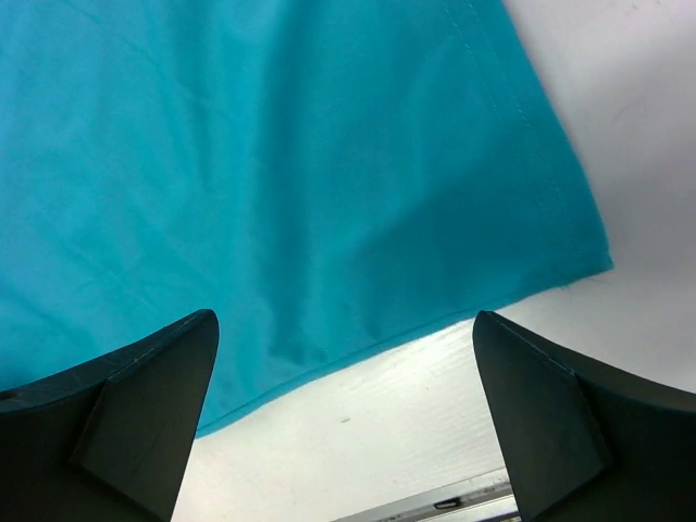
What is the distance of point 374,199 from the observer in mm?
193

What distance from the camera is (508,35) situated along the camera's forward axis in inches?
6.13

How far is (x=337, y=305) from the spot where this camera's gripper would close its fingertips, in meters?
0.07

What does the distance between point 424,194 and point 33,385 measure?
0.15 meters

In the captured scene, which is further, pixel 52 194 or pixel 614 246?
pixel 52 194

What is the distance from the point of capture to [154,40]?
0.21m

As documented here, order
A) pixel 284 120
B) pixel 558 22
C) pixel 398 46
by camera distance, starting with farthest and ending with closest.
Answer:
pixel 284 120, pixel 398 46, pixel 558 22

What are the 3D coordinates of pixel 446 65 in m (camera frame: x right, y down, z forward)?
(0.039, -0.076, 0.166)

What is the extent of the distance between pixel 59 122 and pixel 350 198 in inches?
7.33

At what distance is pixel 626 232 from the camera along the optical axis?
16.1 centimetres

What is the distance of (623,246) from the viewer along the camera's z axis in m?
0.16

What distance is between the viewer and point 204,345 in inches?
5.36

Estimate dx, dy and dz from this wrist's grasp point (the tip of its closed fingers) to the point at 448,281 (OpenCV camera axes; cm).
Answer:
(4.9, -0.9, 4.2)

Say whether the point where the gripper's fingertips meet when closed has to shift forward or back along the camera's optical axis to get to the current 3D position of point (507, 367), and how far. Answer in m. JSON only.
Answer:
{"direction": "back", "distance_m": 0.034}

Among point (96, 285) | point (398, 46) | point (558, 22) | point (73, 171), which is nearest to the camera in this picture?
point (558, 22)

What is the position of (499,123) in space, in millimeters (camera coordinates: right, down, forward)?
(60, -53, 165)

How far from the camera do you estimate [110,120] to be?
234 mm

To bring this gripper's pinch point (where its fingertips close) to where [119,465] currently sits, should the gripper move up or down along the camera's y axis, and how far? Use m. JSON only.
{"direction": "down", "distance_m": 0.023}

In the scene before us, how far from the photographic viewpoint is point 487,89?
163 millimetres

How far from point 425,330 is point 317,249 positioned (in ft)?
0.21

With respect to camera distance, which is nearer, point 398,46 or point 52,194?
point 398,46

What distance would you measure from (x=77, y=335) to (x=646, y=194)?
34.2 cm

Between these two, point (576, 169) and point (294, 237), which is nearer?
point (576, 169)

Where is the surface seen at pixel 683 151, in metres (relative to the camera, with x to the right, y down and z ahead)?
(0.118, -0.038, 0.147)

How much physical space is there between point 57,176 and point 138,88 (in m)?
0.09

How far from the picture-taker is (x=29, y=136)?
261mm

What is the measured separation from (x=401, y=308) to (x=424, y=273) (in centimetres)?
2.1
